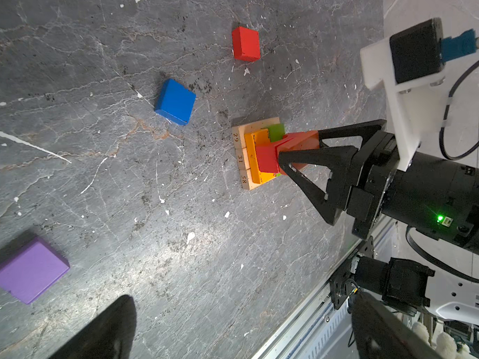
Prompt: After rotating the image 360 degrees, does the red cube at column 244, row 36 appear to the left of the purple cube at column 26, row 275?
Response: no

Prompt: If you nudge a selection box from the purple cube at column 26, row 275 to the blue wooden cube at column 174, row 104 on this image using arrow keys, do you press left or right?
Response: right

